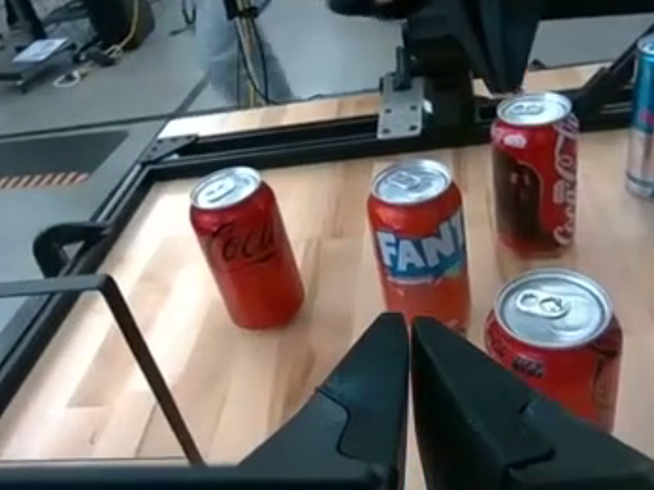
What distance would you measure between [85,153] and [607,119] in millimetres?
2768

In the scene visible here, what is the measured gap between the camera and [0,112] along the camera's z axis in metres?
3.668

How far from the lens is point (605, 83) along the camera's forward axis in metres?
0.616

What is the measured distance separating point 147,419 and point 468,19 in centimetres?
34.6

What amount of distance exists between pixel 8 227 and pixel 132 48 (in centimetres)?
214.1

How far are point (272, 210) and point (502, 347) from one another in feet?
0.716

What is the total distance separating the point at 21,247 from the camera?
7.813 ft

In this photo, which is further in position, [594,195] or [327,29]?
[327,29]

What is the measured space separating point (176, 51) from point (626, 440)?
4.060 m

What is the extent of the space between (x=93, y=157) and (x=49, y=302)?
253.6cm

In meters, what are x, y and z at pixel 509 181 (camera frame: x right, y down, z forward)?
(0.142, -0.049, 0.468)

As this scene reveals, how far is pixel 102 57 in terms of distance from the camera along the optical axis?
13.416 ft

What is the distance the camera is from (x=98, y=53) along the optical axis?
411.1cm

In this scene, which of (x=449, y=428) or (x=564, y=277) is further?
(x=564, y=277)

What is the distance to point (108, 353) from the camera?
517 mm

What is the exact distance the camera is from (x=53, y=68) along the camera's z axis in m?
4.098

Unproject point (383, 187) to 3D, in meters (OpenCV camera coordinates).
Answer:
(0.038, -0.038, 0.406)

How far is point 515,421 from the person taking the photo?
0.066m

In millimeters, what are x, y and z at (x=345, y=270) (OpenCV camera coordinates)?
(17, 22, 540)

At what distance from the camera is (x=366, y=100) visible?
0.802m

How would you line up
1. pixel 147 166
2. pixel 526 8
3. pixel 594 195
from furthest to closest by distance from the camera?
pixel 147 166 > pixel 594 195 > pixel 526 8

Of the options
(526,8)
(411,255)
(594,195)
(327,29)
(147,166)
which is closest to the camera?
(526,8)
